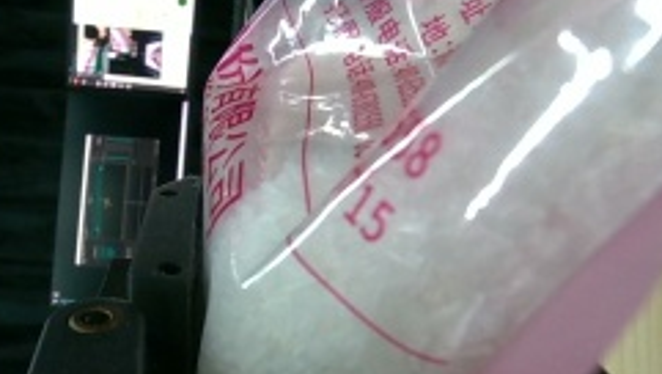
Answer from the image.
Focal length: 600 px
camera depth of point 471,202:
0.065 m
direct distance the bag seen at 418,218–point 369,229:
0.006 m
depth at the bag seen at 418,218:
0.067 m
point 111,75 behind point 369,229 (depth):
1.575 m
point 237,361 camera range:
0.076 m
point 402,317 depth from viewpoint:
0.067 m
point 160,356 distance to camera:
0.082 m
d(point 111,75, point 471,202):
1.733 m
